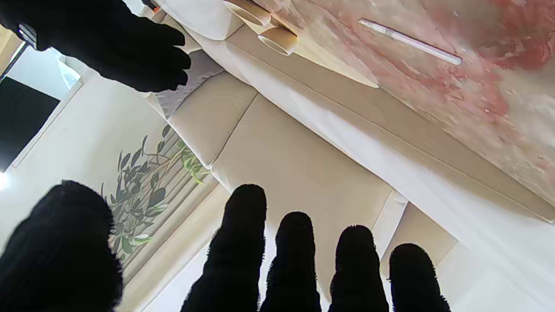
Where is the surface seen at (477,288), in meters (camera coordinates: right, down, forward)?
(0.292, 0.194, 0.454)

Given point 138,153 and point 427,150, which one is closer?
point 427,150

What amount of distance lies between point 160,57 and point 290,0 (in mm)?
395

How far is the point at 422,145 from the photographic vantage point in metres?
0.56

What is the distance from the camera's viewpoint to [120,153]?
84.3cm

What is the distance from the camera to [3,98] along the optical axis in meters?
2.97

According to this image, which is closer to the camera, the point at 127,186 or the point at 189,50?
the point at 127,186

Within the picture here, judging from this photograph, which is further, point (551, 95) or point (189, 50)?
point (189, 50)

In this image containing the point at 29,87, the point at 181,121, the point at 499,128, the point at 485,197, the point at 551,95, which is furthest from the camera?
the point at 29,87

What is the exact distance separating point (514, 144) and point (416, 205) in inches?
6.71

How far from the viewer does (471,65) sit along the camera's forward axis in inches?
12.90

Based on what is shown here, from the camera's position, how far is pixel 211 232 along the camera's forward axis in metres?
0.65

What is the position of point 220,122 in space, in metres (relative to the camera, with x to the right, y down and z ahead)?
(-0.137, -0.080, 0.758)

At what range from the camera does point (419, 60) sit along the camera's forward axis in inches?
15.97

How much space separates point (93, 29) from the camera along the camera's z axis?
0.863ft

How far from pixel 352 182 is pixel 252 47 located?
44.6 cm

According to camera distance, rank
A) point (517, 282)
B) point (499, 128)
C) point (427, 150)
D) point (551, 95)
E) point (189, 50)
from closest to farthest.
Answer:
point (551, 95)
point (499, 128)
point (517, 282)
point (427, 150)
point (189, 50)

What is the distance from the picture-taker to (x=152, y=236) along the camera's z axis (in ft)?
2.29

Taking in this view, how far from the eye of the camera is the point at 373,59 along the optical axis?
20.75 inches

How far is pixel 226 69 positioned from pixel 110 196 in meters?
0.44

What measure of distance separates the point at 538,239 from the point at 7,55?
218.9 centimetres

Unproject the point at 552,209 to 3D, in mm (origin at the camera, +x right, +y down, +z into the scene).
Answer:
(400, 78, 455)

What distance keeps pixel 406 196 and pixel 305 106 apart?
0.27m
